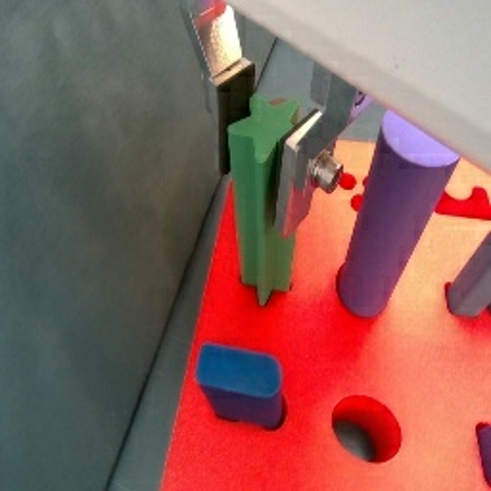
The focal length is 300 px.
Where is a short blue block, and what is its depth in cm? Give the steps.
Location: (246, 382)
Edges: (196, 377), (281, 394)
Size in the image = sqrt((281 - 196)^2 + (394 - 377)^2) = 87 px
Physical size: about 4.0 cm
Distance from the camera = focal length * physical size / size in the image = 300 * 4.0 / 87 = 13.8 cm
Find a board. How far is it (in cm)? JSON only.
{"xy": [307, 355], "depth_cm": 18.8}
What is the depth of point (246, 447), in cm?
16.8
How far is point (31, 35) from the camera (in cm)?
22.1
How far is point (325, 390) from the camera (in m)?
0.178
